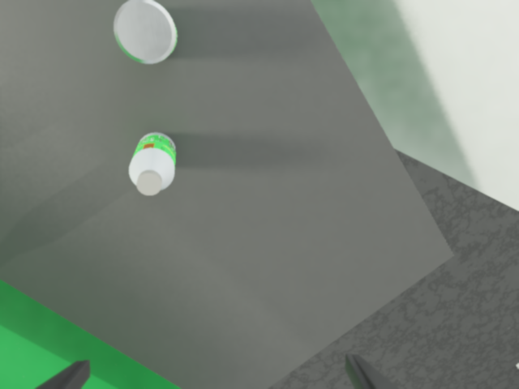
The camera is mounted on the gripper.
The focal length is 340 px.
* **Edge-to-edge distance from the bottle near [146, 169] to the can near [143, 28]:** 4.3 inches
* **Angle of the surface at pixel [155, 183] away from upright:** 90 deg
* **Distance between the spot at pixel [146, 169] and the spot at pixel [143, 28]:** 6.4 inches
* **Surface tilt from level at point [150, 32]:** 0 deg
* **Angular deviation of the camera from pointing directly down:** 27 deg
